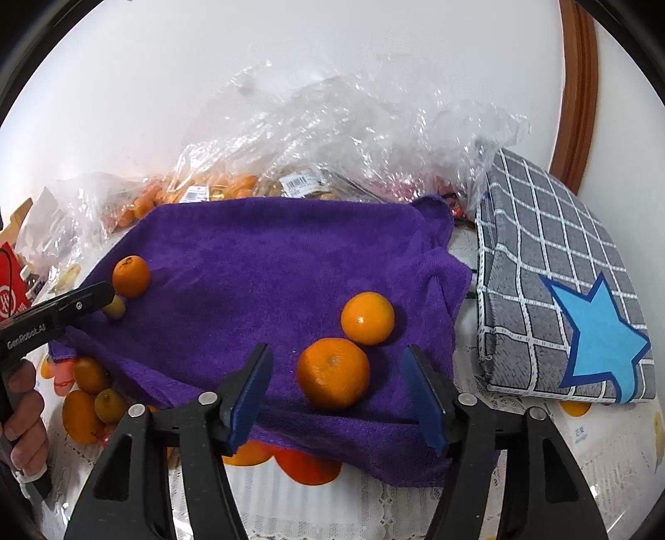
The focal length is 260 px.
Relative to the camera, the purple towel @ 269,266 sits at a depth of two hundred twenty-six millimetres.
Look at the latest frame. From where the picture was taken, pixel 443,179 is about two hundred forty-six millimetres away.
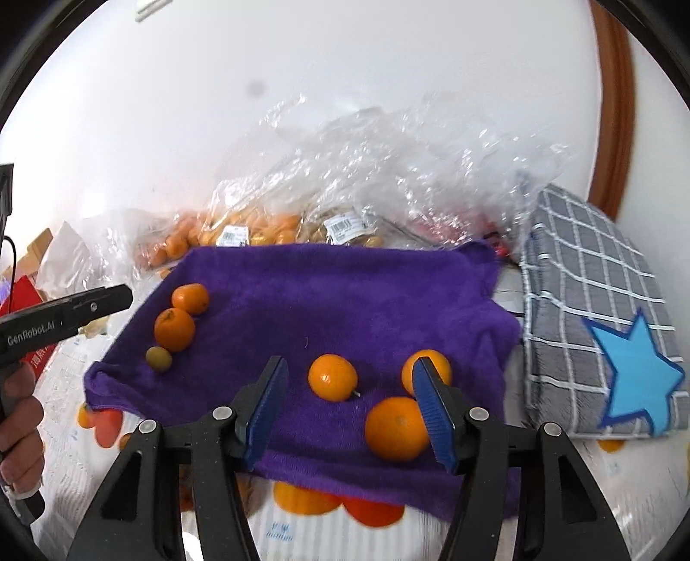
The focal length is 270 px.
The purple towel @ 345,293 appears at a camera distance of two hundred sixty-two millimetres.
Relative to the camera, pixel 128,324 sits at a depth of two hundred one millimetres.
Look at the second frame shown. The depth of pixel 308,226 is three hundred eighteen millimetres.
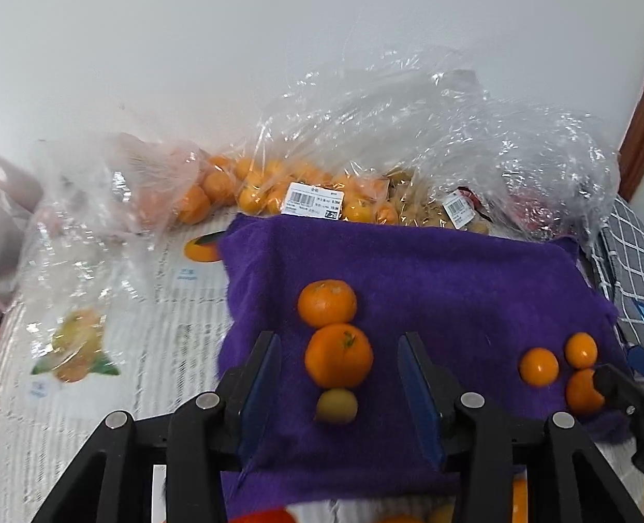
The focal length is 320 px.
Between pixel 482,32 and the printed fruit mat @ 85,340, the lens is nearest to the printed fruit mat @ 85,340.
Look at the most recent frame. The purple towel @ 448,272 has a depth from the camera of two hundred eighty-nine millimetres.
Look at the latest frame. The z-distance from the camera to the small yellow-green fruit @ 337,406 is one hundred seventy-one millimetres.
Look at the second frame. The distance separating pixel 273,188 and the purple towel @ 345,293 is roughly two hundred two millimetres.
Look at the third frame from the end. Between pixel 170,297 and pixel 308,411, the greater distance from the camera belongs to pixel 170,297.
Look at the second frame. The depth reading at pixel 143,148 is three hundred forty-one millimetres.
